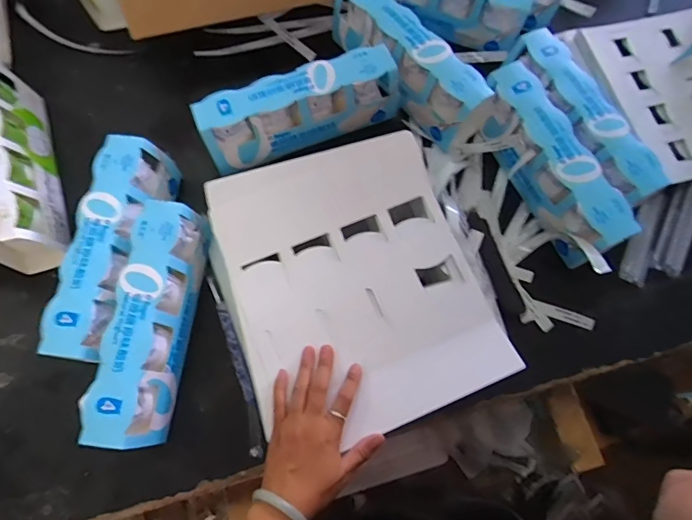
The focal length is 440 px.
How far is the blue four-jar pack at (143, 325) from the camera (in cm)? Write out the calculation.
Endpoints: (179, 202), (116, 450)
Physical size ≈ 30.6 cm
Size in pixels = √((179 - 116)² + (450 - 202)²) = 256 px
Distance = focal length · physical size / size in pixels = 440 · 30.6 / 256 = 52.6 cm
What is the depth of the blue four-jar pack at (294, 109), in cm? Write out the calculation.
Endpoints: (202, 141), (398, 74)
Physical size ≈ 28.9 cm
Size in pixels = √((398 - 202)² + (141 - 74)²) = 207 px
Distance = focal length · physical size / size in pixels = 440 · 28.9 / 207 = 61.4 cm
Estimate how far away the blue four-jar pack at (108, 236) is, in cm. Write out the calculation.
Endpoints: (145, 138), (70, 359)
Physical size ≈ 29.2 cm
Size in pixels = √((145 - 70)² + (359 - 138)²) = 233 px
Distance = focal length · physical size / size in pixels = 440 · 29.2 / 233 = 55.1 cm
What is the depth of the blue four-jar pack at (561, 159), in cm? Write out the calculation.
Endpoints: (488, 75), (612, 247)
Physical size ≈ 29.0 cm
Size in pixels = √((612 - 488)² + (247 - 75)²) = 212 px
Distance = focal length · physical size / size in pixels = 440 · 29.0 / 212 = 60.2 cm
